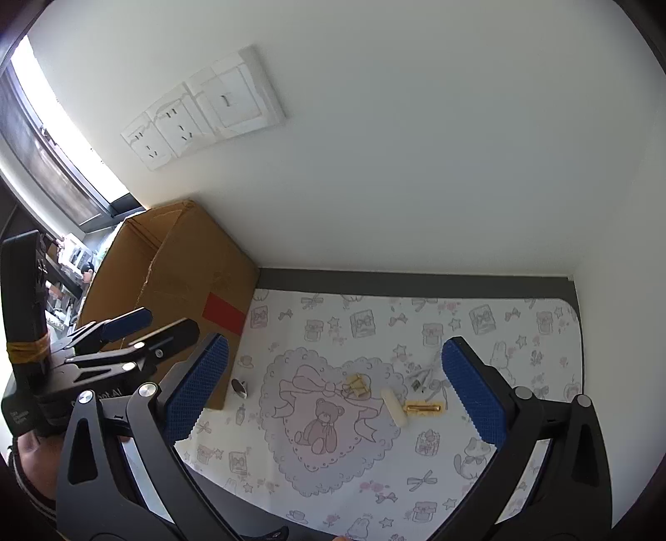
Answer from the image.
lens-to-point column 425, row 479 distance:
9 inches.
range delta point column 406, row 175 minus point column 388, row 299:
-5 inches.
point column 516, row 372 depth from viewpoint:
11 inches.
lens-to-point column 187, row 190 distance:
13 inches.
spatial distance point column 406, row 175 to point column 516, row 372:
12 inches.
